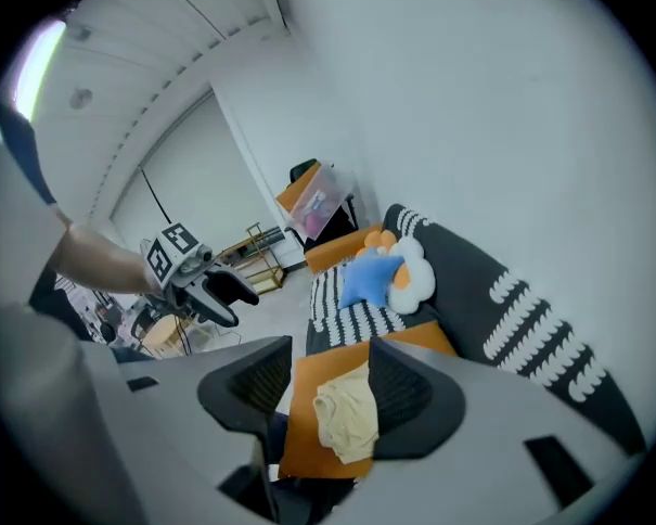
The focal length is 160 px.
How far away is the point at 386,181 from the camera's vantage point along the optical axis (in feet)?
3.21

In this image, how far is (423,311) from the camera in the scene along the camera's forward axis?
603 mm

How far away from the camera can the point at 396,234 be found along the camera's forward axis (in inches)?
34.98

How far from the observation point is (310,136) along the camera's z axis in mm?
1380

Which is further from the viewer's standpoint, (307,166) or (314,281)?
(307,166)

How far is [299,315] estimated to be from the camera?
1.47m

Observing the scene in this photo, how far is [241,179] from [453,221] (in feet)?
6.63

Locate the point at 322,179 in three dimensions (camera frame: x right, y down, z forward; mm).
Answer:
(-45, -646, 1188)

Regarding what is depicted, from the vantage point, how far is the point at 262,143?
4.664ft

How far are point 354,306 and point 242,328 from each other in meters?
1.43

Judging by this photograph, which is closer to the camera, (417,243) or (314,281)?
(417,243)

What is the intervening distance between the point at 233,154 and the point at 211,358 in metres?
2.15

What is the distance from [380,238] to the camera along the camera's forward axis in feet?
3.27

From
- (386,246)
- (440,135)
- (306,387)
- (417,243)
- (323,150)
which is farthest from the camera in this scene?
(323,150)

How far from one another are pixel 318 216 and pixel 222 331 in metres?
1.70

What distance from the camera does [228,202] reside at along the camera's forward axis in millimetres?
1766

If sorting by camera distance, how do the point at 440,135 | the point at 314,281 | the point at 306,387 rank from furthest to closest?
1. the point at 314,281
2. the point at 306,387
3. the point at 440,135

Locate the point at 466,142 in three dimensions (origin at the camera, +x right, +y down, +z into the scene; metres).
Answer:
(0.349, -0.303, 0.276)

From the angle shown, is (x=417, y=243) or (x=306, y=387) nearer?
(x=306, y=387)

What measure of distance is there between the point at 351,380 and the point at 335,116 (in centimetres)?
194.8

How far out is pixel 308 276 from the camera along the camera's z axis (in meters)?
1.94

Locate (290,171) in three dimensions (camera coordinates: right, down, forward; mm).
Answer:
(-397, -932, 1537)

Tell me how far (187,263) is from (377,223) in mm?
1083
